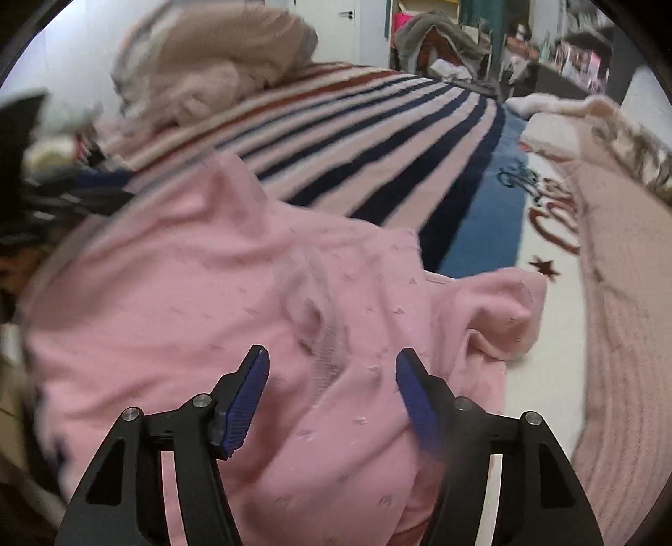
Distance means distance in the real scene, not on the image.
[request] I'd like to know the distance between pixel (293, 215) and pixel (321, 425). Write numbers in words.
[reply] Sixteen centimetres
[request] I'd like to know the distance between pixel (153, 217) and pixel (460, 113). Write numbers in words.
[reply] Sixty-six centimetres
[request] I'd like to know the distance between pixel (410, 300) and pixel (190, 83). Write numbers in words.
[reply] Sixty-one centimetres
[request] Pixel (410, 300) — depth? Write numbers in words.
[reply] Fifteen centimetres
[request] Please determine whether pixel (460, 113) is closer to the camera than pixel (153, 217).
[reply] Nope
